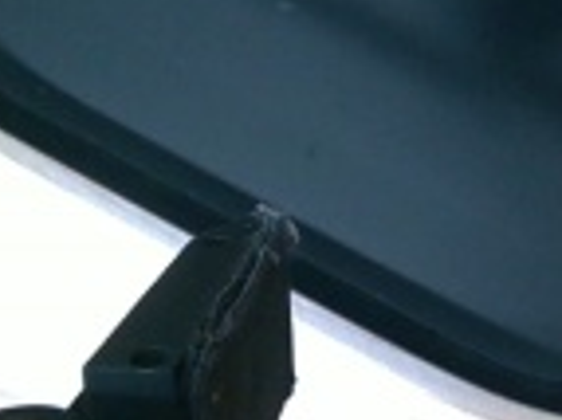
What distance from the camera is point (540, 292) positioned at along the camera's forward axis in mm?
209

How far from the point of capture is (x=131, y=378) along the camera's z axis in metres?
0.07

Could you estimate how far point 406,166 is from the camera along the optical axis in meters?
0.22

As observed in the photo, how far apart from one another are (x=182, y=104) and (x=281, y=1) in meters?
0.04

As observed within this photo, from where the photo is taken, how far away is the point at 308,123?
0.23 meters

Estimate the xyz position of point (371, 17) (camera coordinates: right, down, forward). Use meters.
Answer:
(0.024, -0.049, 0.220)

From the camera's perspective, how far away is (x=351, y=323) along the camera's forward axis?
226 mm

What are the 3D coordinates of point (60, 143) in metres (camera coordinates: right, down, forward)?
(-0.054, -0.017, 0.232)

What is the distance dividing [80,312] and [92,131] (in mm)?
50

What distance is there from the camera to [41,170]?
0.827ft

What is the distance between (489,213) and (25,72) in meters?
0.13

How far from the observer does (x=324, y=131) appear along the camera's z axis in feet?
0.74

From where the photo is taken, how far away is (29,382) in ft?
0.83

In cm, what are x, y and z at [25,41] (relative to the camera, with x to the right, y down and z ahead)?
(-6.7, -4.5, 25.1)

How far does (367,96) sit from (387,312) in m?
0.06

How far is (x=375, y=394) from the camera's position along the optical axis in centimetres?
22.5

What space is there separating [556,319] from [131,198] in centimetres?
11.4

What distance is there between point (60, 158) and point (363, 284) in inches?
3.17

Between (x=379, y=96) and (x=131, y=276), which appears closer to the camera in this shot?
(x=379, y=96)
